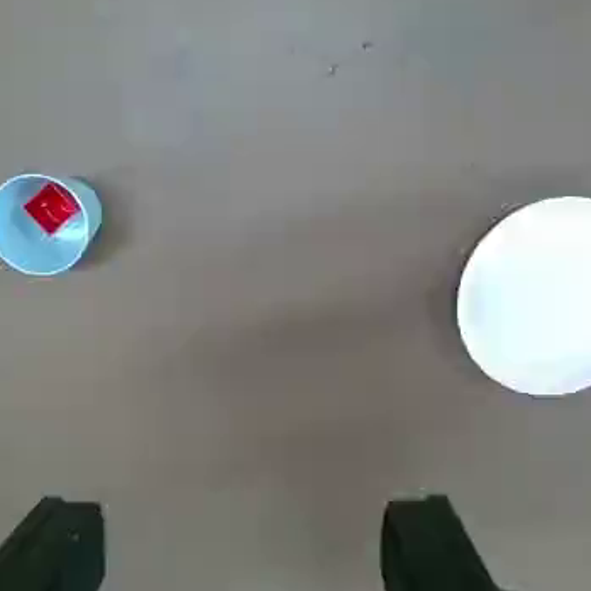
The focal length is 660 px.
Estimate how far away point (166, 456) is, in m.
0.633
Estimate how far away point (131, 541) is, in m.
0.659
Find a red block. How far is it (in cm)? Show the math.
Location: (49, 210)
Opposite edges: (37, 222), (68, 191)
Apparent size = √((68 − 37)² + (222 − 191)²) = 44 px
Actual size ≈ 3.6 cm
Distance from the camera = focal length × actual size / apparent size = 660 × 3.6 / 44 = 54.0 cm
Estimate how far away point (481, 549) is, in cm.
67.0
